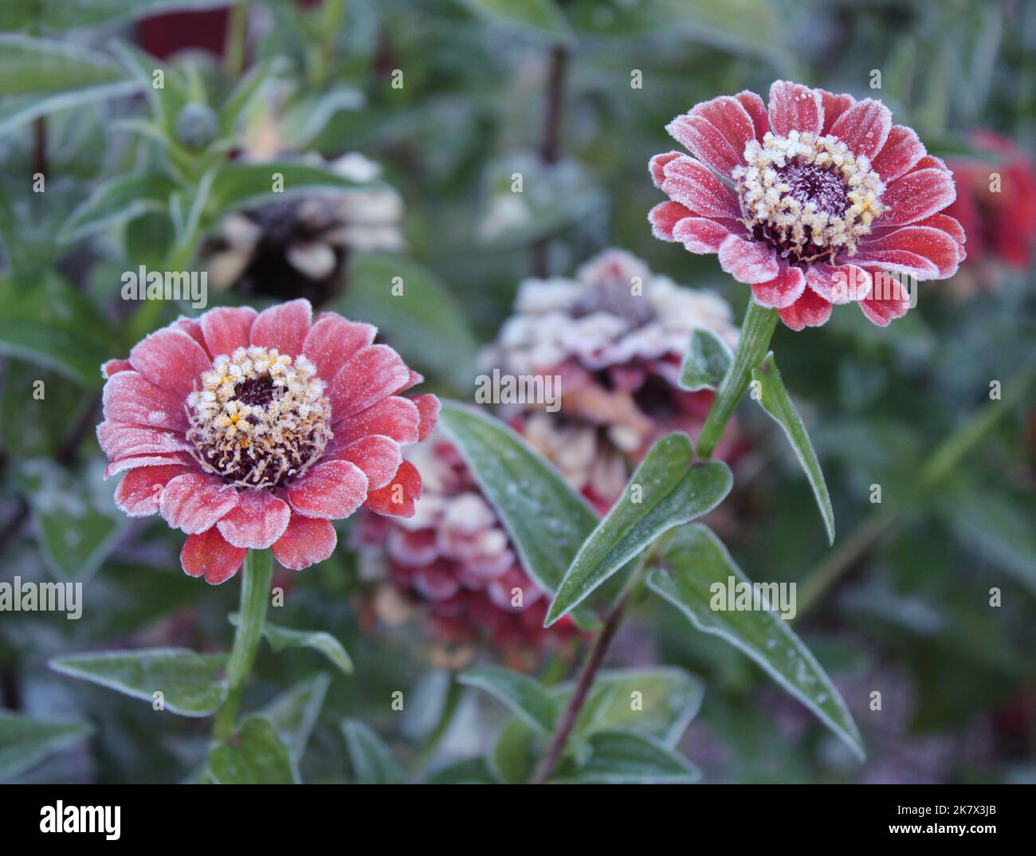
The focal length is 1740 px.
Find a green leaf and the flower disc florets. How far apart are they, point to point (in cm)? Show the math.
Green leaf: at (747, 627), depth ≈ 26.9 cm
Flower disc florets: at (807, 195), depth ≈ 25.5 cm
Difference in the image plane ≈ 6.5 cm
Depth difference = 26.9 - 25.5 = 1.4 cm
Distance = sqrt(difference in the image plane^2 + depth difference^2) = sqrt(6.5^2 + 1.4^2) = 6.6 cm
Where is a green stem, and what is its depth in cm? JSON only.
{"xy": [245, 635], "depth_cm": 26.3}
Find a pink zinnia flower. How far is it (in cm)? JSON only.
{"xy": [262, 433], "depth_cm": 25.6}
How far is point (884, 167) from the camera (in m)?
0.264
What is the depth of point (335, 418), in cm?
26.1
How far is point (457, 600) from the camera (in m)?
0.330
